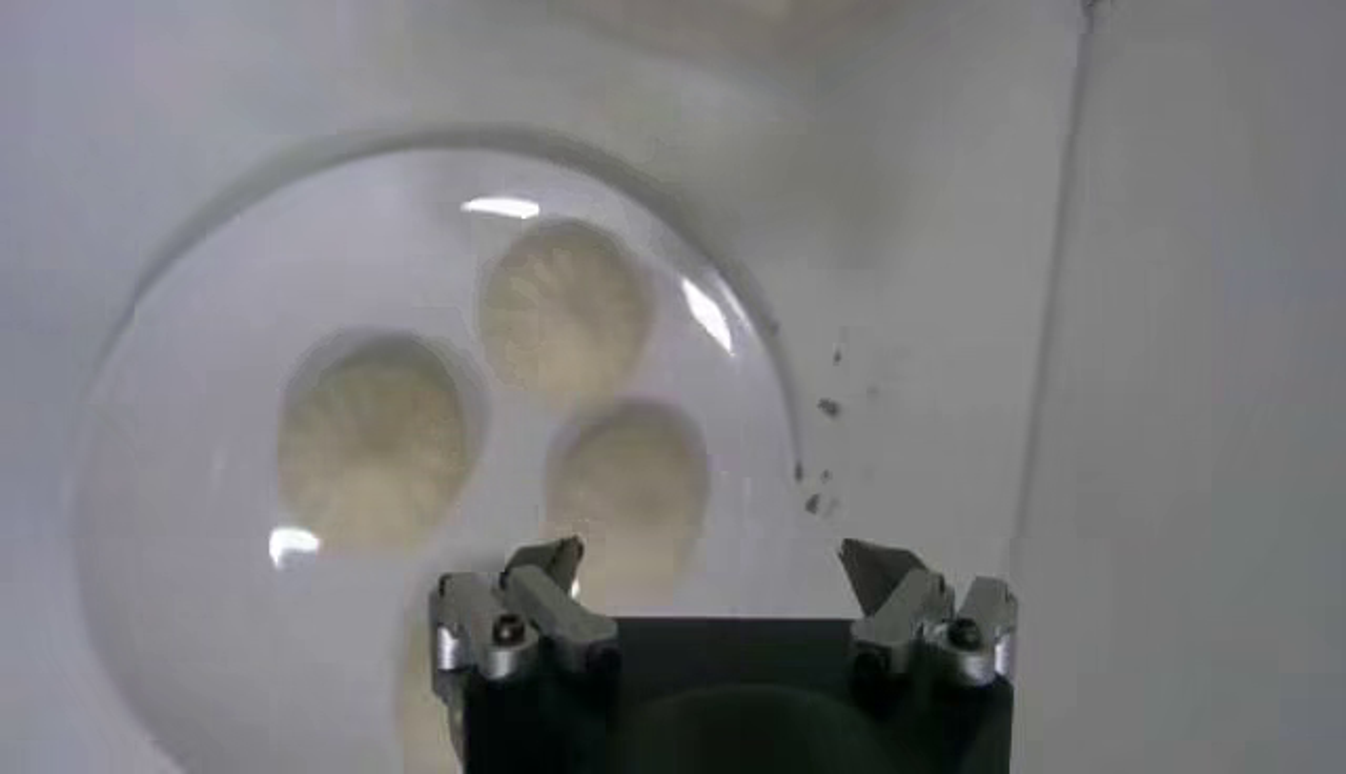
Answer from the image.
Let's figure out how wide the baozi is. 3.3 inches
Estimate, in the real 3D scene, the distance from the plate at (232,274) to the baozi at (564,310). 5.5 inches
